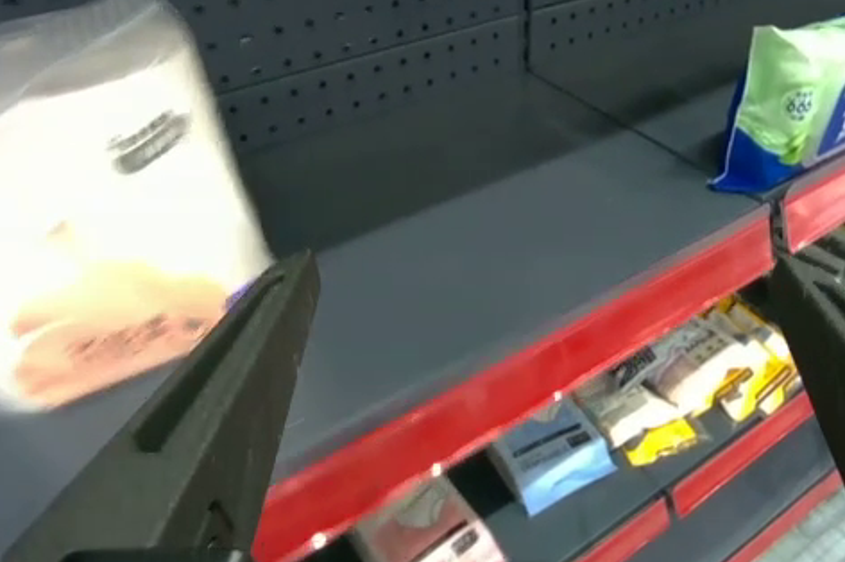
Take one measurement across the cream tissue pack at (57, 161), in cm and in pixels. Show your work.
Real size ≈ 17.7 cm
Edge pixels: (17, 22), (121, 378)
Size in the image = √((121 - 17)² + (378 - 22)²) = 371 px
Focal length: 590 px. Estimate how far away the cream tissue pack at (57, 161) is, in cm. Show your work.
Distance from the camera = focal length · real size / size in the image = 590 · 17.7 / 371 = 28.1 cm
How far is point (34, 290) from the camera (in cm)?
27.6
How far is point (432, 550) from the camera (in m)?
0.628
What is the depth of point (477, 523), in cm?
64.5
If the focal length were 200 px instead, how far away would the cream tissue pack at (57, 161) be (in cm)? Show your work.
Distance from the camera = focal length · real size / size in the image = 200 · 17.7 / 371 = 9.5 cm
